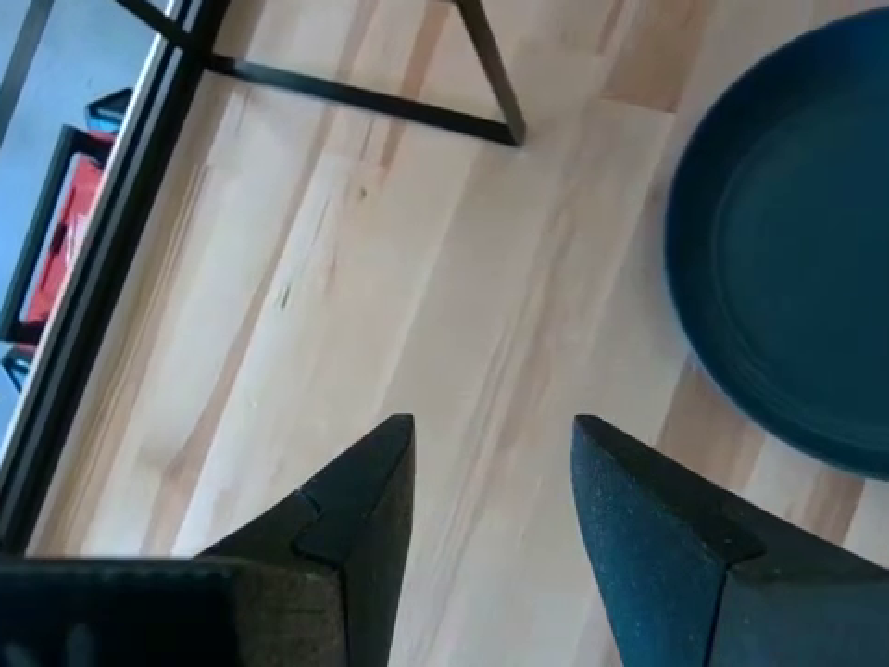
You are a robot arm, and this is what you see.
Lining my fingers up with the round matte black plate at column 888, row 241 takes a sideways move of 18.5 cm to the right.
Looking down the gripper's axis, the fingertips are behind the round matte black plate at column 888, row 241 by 16.7 cm.
